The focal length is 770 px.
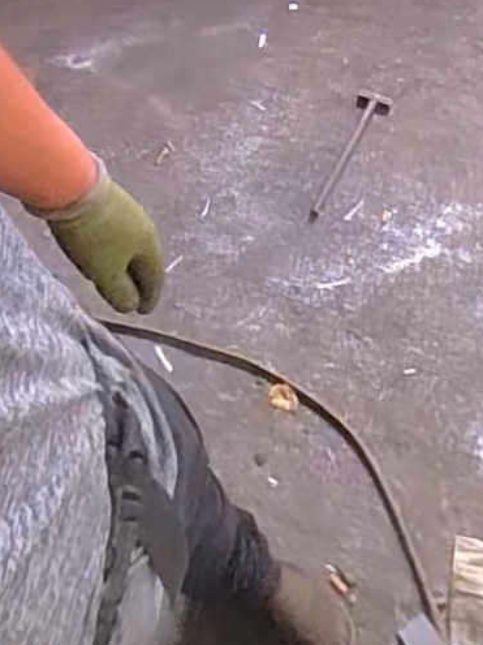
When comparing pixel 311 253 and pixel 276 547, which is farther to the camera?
pixel 311 253

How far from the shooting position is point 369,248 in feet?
5.286

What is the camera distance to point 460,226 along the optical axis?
1.613 metres

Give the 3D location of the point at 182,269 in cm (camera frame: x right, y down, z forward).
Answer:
(-12.2, -11.5, 160.7)

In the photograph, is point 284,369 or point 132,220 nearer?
point 132,220

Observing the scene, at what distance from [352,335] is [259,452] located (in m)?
0.288

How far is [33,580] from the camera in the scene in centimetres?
35.9

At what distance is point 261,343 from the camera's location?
5.020 ft

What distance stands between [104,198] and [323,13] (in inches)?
58.57

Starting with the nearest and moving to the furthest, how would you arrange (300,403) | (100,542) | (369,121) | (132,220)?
1. (100,542)
2. (132,220)
3. (300,403)
4. (369,121)

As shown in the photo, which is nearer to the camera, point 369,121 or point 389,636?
point 389,636

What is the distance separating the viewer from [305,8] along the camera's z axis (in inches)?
75.37

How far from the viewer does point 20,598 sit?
1.158 ft

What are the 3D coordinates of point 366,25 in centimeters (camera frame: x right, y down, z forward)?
(32.4, -76.1, 188.3)

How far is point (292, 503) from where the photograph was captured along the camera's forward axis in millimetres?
1396

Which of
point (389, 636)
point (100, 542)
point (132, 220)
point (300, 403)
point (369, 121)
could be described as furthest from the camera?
point (369, 121)

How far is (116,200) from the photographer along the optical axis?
0.654 meters

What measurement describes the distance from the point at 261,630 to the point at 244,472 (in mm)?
240

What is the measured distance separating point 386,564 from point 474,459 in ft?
0.774

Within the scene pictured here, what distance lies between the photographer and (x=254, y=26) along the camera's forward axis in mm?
1934

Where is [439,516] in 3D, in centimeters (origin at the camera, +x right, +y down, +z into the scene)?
(32.8, 31.1, 136.4)

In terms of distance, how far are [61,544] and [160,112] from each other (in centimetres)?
154.7

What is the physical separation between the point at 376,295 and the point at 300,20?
0.815 m
